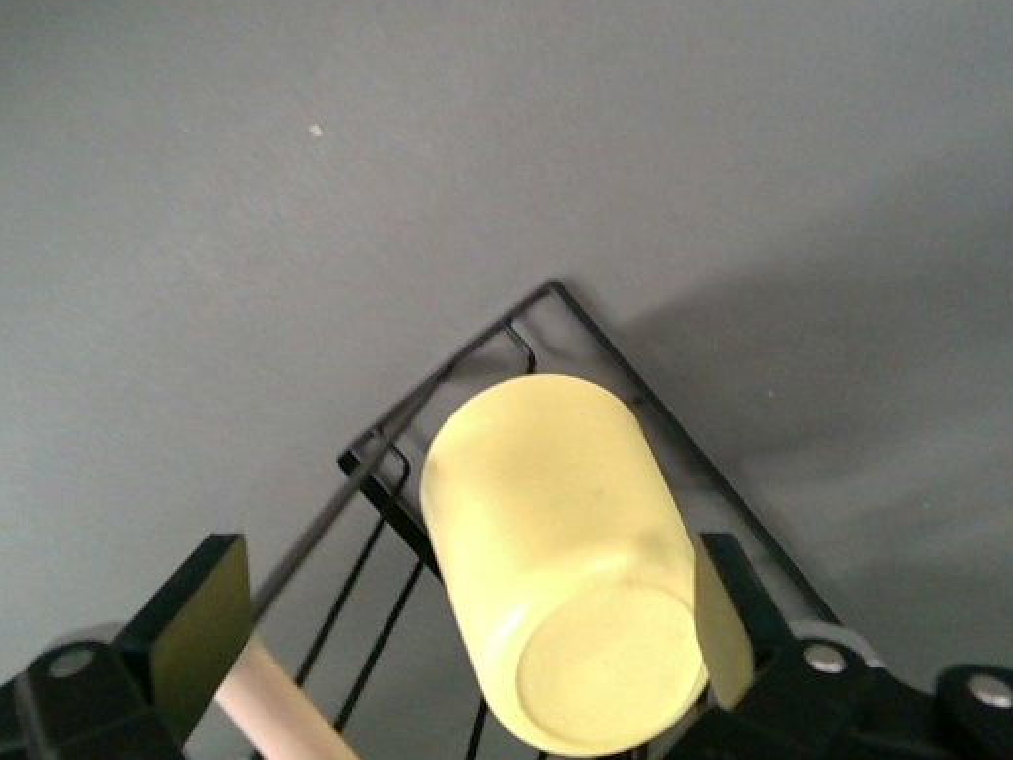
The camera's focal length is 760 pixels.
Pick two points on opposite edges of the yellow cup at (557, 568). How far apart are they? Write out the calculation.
True size ≈ 6.3 cm
Opposite edges: (450, 607), (684, 524)
Size in pixels = √((684 − 450)² + (607 − 524)²) = 248 px
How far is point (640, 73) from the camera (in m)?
0.282
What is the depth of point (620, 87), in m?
0.284
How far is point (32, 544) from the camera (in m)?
0.407
